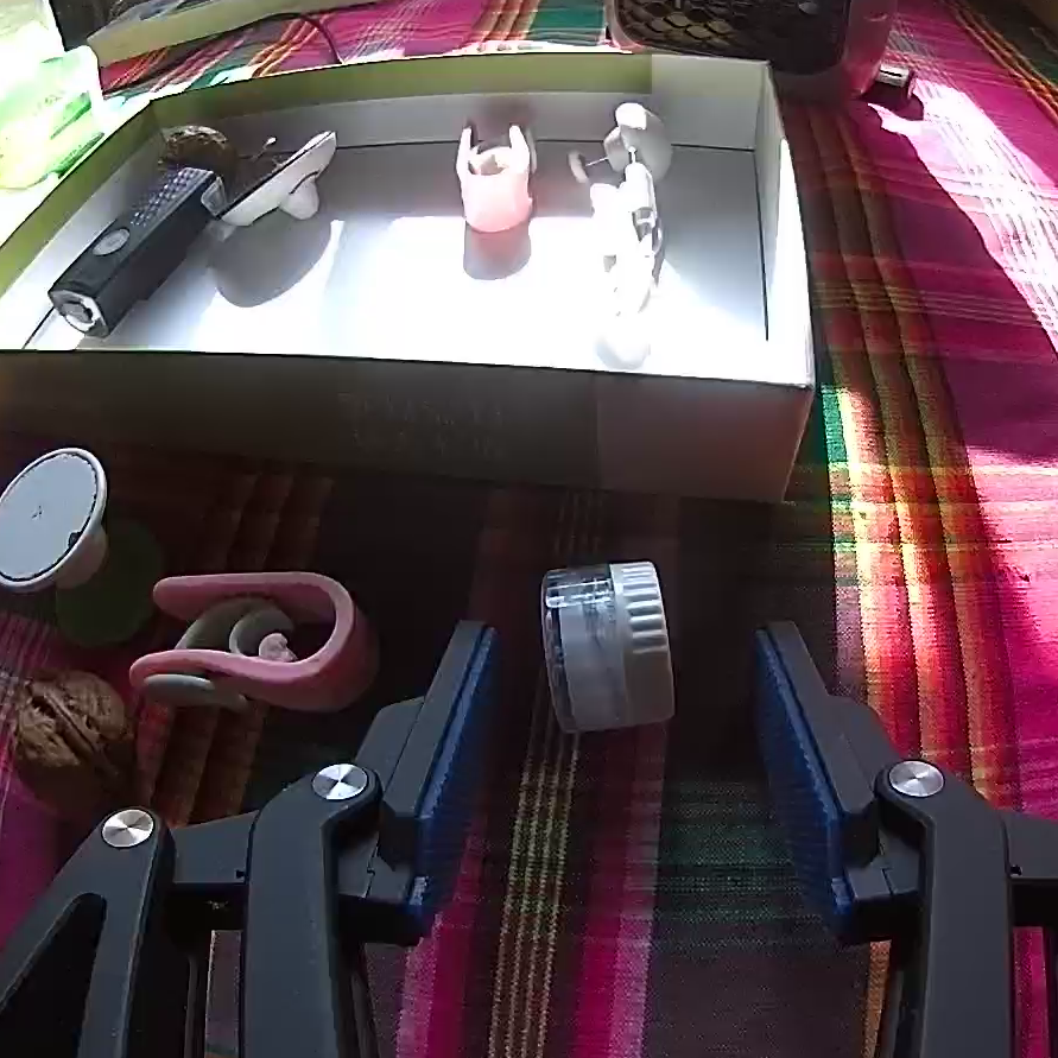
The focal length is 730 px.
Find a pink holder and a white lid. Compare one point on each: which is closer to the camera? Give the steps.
Pink holder: at (494, 184), depth ~ 19.5 cm
White lid: at (607, 647), depth ~ 10.6 cm
Comparison: 10.6 < 19.5
Answer: white lid
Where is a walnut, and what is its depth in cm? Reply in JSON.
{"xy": [73, 724], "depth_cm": 9.6}
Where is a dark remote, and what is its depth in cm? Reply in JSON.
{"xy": [132, 252], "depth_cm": 17.8}
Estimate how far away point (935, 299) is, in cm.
18.9
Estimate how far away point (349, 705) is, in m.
0.124
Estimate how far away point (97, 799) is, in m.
0.099
